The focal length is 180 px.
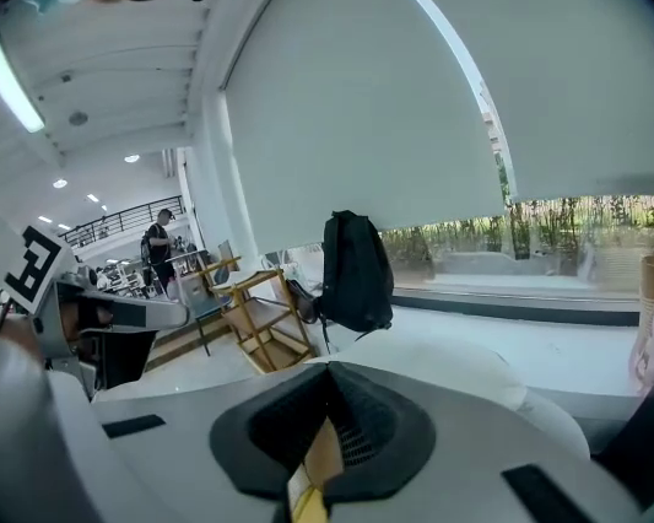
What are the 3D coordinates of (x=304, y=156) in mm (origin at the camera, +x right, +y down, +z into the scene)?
(-116, -542, 888)

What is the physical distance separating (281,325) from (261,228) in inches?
30.25

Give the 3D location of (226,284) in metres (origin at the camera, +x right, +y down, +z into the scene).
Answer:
(-0.597, 0.131, 1.021)

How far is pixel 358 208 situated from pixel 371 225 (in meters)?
0.130

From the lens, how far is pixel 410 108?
47.9 centimetres

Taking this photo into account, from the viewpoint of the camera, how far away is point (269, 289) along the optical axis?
1.470 meters

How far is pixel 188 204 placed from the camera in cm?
540.2

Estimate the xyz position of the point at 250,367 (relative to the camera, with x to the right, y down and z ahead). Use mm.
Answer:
(-574, 788, 1213)

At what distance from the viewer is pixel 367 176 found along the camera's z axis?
0.689 meters

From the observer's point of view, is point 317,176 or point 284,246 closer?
point 317,176

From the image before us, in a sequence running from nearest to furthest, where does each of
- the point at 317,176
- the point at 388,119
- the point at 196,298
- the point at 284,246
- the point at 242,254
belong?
the point at 388,119, the point at 317,176, the point at 284,246, the point at 242,254, the point at 196,298

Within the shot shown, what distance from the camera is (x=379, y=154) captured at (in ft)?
2.034

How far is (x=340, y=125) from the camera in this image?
0.686 metres

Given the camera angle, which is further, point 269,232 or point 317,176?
point 269,232

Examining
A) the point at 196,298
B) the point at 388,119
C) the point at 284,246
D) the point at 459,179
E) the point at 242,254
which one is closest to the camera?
the point at 459,179

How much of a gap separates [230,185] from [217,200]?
218 mm

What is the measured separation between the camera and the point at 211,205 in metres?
1.826

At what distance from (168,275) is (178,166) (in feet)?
18.465

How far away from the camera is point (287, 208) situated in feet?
3.648

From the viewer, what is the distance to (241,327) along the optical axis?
88.7 centimetres

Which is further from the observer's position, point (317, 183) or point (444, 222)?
point (317, 183)

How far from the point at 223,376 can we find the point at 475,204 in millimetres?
1773

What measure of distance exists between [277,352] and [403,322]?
3.159 ft
